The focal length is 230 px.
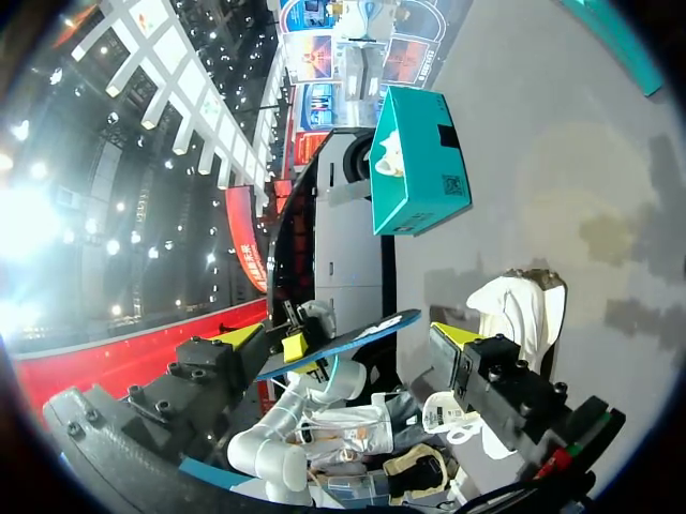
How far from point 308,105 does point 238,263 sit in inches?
208.07

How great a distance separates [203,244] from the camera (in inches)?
201.16

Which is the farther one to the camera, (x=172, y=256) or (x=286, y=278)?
(x=172, y=256)

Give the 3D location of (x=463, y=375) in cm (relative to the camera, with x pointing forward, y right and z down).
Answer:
(7.4, 4.8, 5.3)

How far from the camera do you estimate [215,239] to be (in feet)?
18.319

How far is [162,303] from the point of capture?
150.68 inches

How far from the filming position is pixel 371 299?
2.703m

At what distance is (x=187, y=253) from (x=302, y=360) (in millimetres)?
5905

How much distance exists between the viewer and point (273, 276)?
8.886 ft

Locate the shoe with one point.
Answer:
[522,305]

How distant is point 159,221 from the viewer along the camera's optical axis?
3.764 m

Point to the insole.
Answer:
(359,335)

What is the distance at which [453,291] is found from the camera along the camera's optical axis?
484 mm

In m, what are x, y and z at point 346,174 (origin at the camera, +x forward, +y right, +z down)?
(2.839, -0.011, -0.937)

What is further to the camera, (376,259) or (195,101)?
(195,101)

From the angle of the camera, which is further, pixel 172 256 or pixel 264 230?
pixel 264 230

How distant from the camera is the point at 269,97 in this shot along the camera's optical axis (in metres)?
6.086

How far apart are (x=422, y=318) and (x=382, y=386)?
225.9 cm

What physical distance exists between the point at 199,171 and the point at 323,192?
4.262 m
